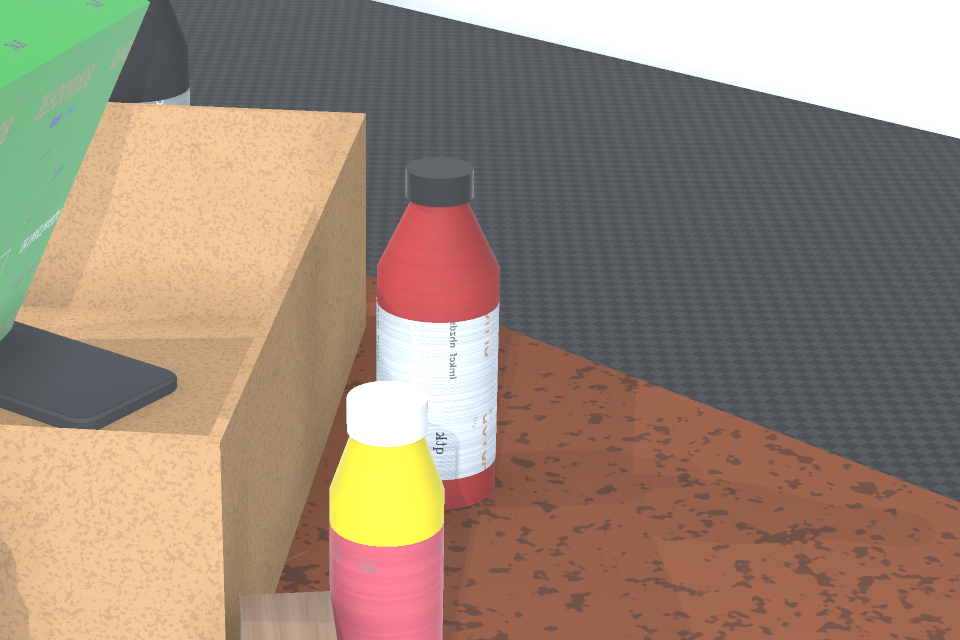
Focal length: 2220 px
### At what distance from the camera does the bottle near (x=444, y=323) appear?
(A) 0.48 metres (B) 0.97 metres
B

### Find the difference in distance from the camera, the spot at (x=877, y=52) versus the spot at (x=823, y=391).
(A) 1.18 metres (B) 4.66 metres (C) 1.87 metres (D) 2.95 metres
A

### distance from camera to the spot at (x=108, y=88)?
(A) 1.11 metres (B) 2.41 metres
A

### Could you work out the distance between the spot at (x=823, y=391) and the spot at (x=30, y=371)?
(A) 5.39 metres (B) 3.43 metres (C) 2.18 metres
C

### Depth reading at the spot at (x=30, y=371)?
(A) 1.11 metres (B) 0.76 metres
A

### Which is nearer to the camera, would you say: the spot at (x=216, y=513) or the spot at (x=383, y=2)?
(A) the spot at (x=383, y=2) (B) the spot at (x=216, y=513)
B

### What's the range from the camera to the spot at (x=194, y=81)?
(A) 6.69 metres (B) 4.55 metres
B

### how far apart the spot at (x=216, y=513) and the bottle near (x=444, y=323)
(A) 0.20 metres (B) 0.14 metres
A

